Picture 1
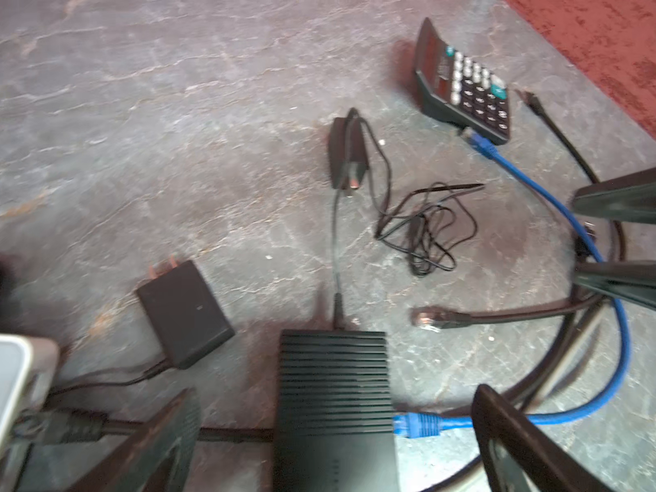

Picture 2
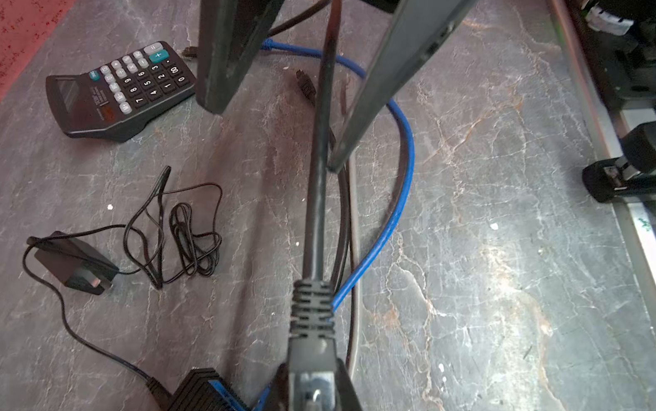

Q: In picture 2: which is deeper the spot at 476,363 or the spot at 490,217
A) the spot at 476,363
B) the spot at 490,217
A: B
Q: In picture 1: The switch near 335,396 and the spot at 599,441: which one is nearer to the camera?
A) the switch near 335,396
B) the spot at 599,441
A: A
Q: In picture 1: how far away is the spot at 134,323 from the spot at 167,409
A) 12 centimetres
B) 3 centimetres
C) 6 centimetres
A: A
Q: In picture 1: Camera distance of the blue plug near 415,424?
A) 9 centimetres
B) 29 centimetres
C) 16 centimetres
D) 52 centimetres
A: C
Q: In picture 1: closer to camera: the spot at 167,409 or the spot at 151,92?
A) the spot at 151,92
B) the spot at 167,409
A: B
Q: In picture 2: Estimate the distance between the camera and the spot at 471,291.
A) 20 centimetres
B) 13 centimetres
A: A
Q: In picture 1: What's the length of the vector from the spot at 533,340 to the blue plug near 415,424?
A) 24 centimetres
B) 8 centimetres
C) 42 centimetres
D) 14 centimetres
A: D
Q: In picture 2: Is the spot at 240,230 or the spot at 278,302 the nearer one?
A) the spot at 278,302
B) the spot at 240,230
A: A
